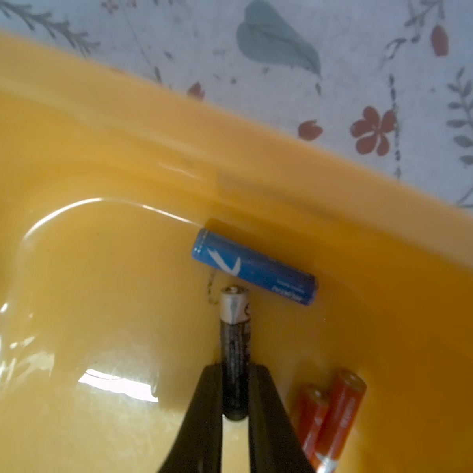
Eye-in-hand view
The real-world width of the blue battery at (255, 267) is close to 1 cm.
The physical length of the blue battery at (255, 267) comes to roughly 4 cm.
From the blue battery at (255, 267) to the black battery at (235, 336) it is 2 cm.
